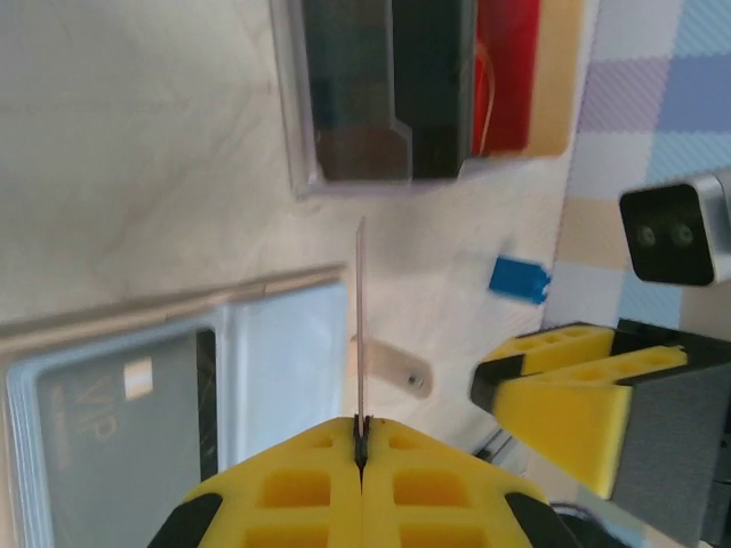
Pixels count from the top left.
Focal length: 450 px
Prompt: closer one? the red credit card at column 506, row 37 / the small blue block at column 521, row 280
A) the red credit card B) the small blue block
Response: A

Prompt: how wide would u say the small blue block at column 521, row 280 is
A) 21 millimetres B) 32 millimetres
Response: B

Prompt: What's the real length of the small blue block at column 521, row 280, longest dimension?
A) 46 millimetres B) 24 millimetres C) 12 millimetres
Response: A

